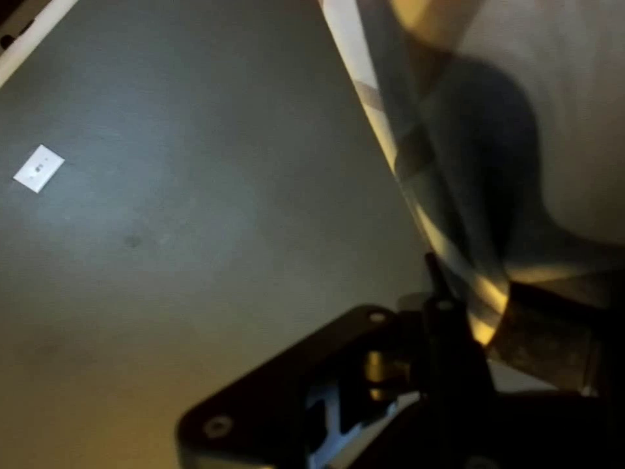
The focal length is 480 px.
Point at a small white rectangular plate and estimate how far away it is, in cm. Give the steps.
Position in the image: (39, 170)
Opposite edges: (25, 186), (53, 151)
Apparent size = sqrt((53 - 25)**2 + (186 - 151)**2) = 45 px
Actual size ~ 12.2 cm
Depth = focal length * actual size / apparent size = 480 * 12.2 / 45 = 130.1 cm
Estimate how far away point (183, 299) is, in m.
1.418
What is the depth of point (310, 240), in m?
1.482
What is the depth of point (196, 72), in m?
1.435
